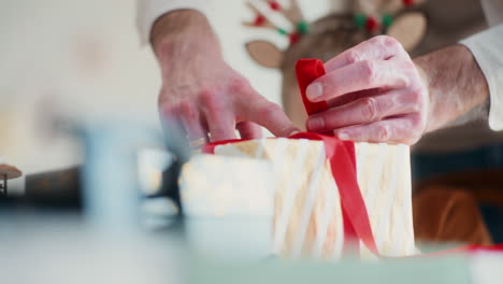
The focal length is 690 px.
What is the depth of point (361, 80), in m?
0.806
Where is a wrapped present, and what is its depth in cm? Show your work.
Location: (309, 189)
Edge pixels: (186, 168), (410, 207)
Span in pixels = √((410 − 186)² + (207 − 168)²) = 227 px
Actual span ≈ 22.0 cm
Depth = focal length × actual span ÷ span in pixels = 690 × 22.0 ÷ 227 = 66.9 cm
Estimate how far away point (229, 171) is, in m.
0.645
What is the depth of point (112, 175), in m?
0.652
